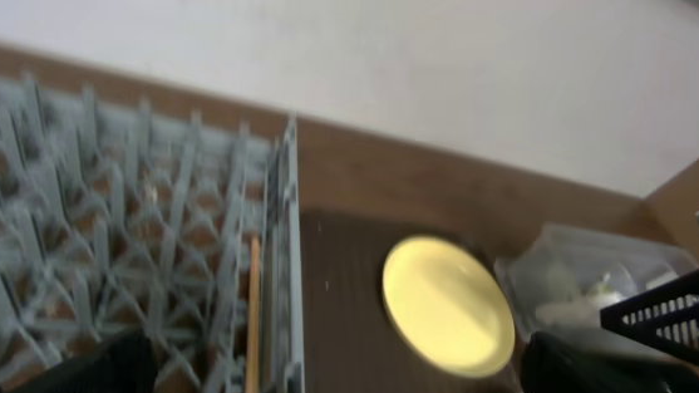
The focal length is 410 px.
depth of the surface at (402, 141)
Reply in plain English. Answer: Measured from the camera, the surface at (402, 141) is 0.746 metres away.
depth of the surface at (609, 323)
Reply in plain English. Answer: Measured from the camera, the surface at (609, 323) is 0.303 metres away.
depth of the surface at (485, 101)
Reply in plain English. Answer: Measured from the camera, the surface at (485, 101) is 0.715 metres away.
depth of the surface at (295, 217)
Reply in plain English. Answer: Measured from the camera, the surface at (295, 217) is 0.393 metres away.
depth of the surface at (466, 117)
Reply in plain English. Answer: Measured from the camera, the surface at (466, 117) is 0.735 metres away.
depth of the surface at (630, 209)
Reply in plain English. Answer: Measured from the camera, the surface at (630, 209) is 0.939 metres away.
